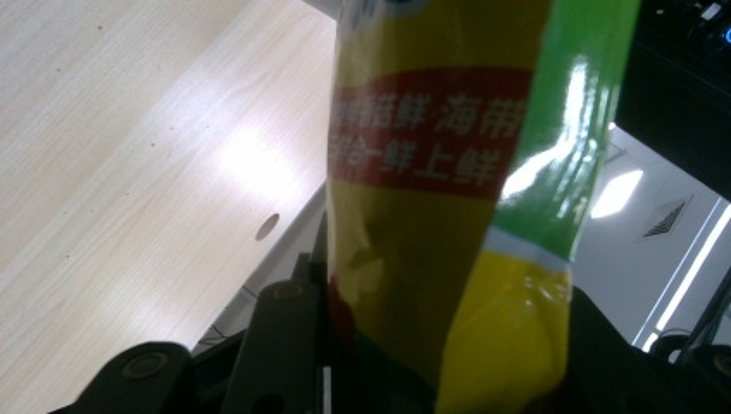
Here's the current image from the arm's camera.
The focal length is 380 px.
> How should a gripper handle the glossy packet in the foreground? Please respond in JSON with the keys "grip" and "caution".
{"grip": "Hold it gently but securely, using light and even pressure.", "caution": "Avoid squeezing hard or using sharp edges, as the flexible packaging could tear or burst."}
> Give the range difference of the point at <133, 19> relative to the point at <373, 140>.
136 millimetres
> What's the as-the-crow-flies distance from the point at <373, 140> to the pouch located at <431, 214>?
15 millimetres
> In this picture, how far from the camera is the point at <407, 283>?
58 millimetres
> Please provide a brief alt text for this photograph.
Colorful glossy packet held close to the camera
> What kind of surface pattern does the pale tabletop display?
The tabletop displays a light wood-grain pattern.
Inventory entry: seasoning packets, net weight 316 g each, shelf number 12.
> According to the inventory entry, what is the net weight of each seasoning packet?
The net weight of each seasoning packet is 316 g.
